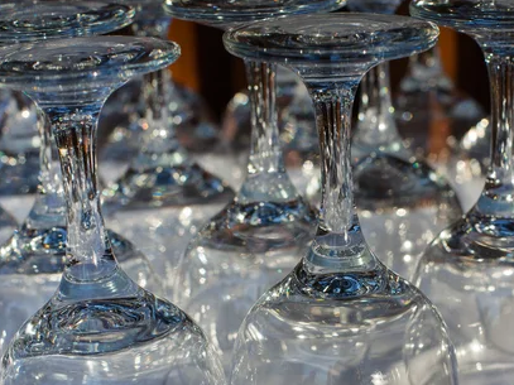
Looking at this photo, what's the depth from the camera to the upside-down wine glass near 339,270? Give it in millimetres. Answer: About 584 millimetres.
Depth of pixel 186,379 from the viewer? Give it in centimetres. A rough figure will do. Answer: About 58 centimetres.
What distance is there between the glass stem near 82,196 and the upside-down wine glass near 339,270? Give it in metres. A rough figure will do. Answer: About 0.09 metres.
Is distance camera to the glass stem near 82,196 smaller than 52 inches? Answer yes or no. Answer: Yes.
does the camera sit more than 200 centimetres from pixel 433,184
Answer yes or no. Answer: No.
